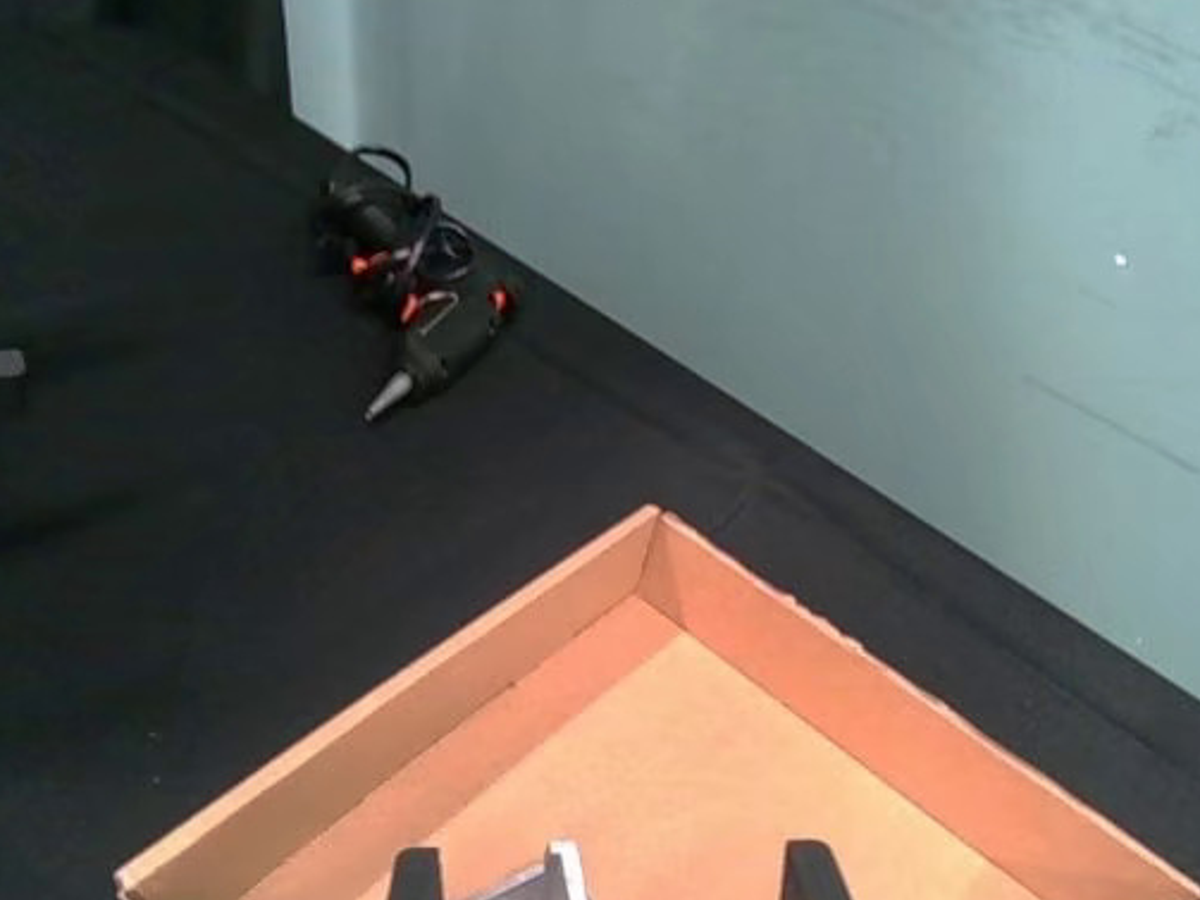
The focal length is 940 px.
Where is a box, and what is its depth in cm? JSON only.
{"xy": [652, 710], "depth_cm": 31.0}
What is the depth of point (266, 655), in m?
0.302
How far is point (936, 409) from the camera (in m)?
0.671
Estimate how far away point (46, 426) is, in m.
0.357
